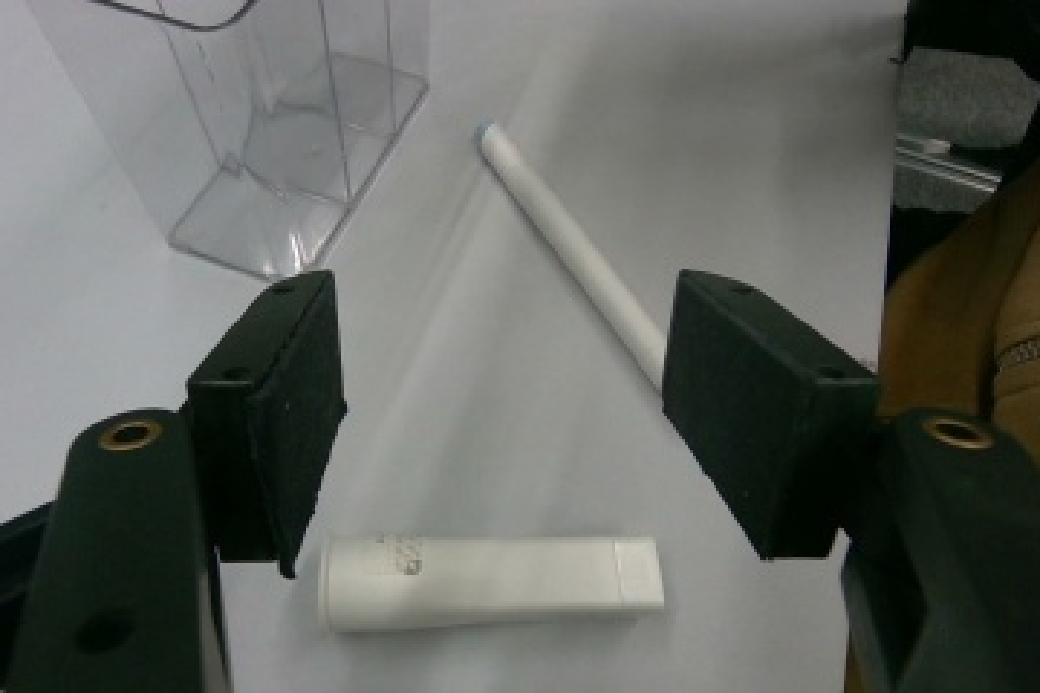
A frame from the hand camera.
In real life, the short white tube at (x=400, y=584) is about 87 millimetres long.
